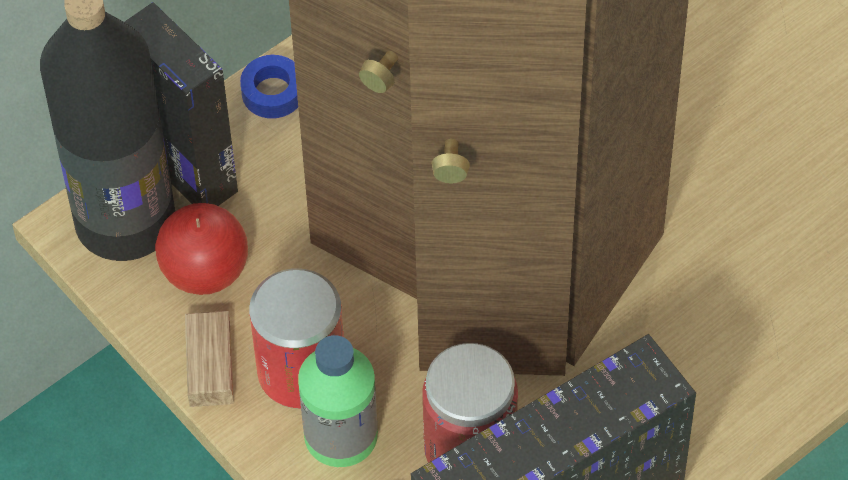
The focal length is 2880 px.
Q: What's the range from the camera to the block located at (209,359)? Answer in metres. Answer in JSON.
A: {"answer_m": 2.38}
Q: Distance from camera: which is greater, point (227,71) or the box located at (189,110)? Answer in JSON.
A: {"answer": "point (227,71)"}
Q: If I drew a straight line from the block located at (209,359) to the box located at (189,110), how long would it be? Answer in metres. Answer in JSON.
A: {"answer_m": 0.21}
